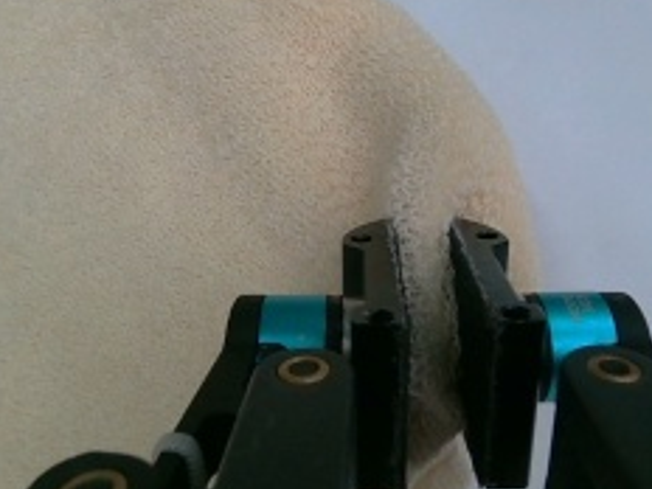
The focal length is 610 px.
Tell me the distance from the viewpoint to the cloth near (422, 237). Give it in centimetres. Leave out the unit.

13.2

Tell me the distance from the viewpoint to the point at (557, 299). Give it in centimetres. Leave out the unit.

8.6

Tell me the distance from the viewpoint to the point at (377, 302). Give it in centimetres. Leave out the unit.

8.6

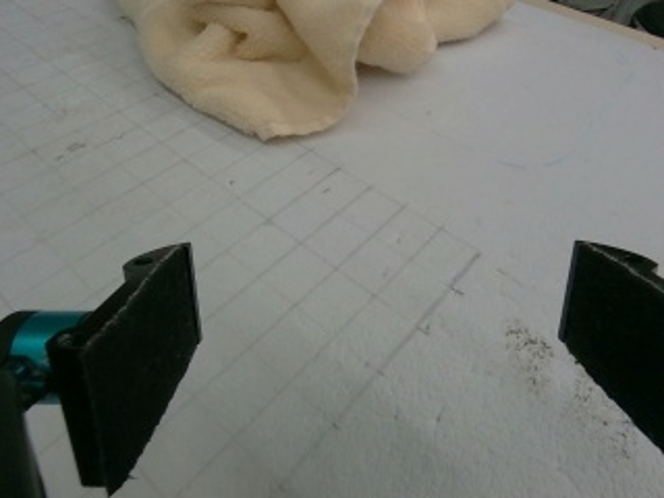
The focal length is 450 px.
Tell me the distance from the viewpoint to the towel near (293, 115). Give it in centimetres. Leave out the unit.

23.4

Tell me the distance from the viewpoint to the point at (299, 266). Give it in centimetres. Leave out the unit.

18.2

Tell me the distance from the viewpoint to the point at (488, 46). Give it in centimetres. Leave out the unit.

31.2

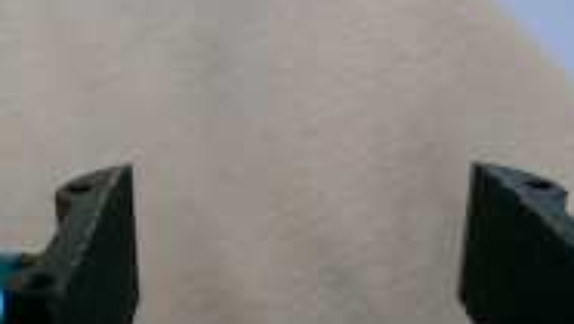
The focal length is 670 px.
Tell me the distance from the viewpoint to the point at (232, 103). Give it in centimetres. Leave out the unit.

17.3

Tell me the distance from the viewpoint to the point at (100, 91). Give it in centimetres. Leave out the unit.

17.2

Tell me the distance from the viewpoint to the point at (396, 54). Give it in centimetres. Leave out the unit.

18.6

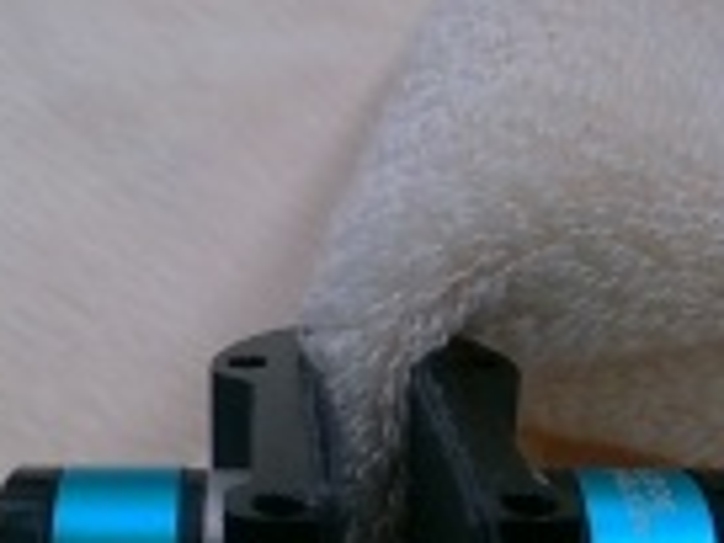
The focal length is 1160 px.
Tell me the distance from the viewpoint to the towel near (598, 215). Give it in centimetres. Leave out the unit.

12.3

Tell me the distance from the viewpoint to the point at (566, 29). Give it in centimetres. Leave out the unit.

14.2

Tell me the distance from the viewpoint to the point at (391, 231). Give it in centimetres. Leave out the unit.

12.2

